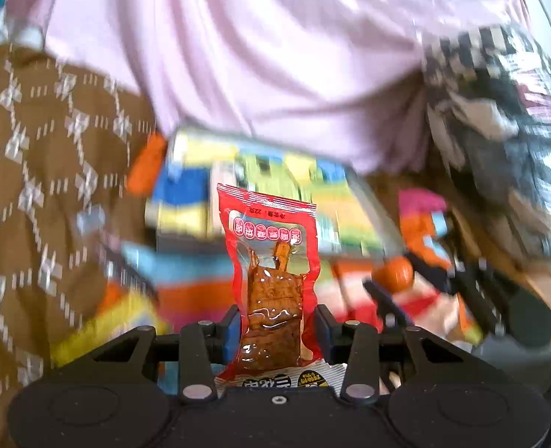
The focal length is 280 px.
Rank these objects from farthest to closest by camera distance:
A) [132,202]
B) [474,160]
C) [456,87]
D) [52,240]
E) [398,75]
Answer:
[398,75] → [474,160] → [456,87] → [132,202] → [52,240]

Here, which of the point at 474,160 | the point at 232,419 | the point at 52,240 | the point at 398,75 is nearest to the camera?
the point at 232,419

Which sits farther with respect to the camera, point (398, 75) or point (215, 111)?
point (398, 75)

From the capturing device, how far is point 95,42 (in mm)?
296

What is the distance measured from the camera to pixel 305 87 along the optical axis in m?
0.453

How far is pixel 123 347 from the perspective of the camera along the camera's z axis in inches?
2.96

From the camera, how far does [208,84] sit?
40.5cm

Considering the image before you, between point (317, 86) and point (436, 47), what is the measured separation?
0.778 ft

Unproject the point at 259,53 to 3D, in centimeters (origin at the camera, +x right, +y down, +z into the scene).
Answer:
(-2.8, -28.9, 40.6)

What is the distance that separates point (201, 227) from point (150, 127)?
0.189m

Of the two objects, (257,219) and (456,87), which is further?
(456,87)

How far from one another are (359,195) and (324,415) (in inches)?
19.49

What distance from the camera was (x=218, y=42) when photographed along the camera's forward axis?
38.5cm

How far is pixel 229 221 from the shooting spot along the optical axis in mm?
157

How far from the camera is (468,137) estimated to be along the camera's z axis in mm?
403

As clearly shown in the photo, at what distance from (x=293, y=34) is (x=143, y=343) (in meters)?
0.512

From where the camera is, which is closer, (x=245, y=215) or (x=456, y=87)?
(x=245, y=215)

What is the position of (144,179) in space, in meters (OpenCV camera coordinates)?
(-0.173, -0.061, 0.337)

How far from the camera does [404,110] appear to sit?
22.61 inches

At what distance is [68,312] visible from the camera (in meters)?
0.188

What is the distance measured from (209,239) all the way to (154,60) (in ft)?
0.985

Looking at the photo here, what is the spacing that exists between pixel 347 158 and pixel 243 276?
465 millimetres

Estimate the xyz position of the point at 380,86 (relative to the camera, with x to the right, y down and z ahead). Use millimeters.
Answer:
(213, -288, 496)
